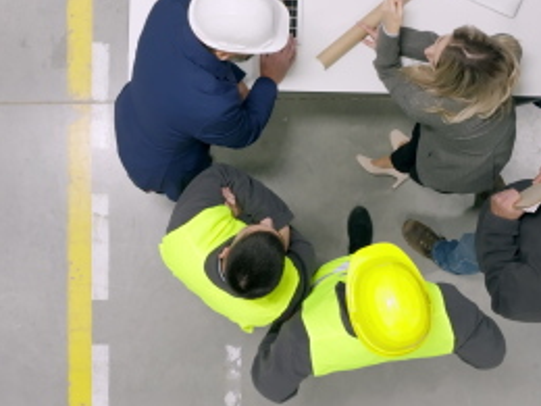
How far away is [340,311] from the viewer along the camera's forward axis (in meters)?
2.68

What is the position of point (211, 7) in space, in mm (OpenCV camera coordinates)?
(-213, -695, 2489)

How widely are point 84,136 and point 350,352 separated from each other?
6.36 ft

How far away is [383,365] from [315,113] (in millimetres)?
1424

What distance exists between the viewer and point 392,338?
97.9 inches

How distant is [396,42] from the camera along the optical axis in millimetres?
2872

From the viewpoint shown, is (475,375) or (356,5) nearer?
(356,5)

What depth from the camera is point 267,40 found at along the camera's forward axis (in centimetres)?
259

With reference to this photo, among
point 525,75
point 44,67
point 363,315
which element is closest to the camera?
point 363,315

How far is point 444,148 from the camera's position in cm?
308

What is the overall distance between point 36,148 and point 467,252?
90.7 inches

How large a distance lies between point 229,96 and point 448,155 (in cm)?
101

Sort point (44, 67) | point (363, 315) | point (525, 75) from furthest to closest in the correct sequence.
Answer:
point (44, 67) → point (525, 75) → point (363, 315)

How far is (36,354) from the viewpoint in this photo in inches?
149

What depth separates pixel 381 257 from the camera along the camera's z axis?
2673 millimetres

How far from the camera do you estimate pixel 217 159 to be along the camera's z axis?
3.89 meters

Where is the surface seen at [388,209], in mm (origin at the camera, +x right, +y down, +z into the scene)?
(634, 31, 3991)

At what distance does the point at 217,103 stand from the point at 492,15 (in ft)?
4.10

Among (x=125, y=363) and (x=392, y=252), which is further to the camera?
(x=125, y=363)

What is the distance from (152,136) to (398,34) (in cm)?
108

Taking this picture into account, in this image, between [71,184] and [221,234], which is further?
[71,184]

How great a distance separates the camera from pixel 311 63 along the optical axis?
9.74 ft

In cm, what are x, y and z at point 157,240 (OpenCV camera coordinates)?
(-62, 20, 385)
